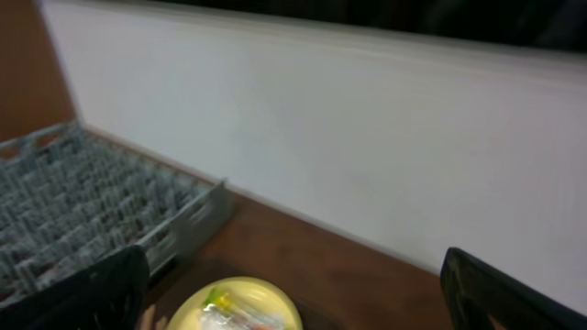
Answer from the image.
camera to pixel 371,258 longer than camera to pixel 498,243?
Yes

Which would the camera see as farther away: pixel 85,171 or pixel 393,117?
Probably pixel 85,171.

What's the distance to pixel 395,124 from the camera position?
Approximately 46.2 cm.

What is the Euclidean distance between pixel 550,292 and pixel 405,250?
Best guess: 21.3 cm.

Please report the distance between the lens and pixel 550,292.
Around 45.5 cm.

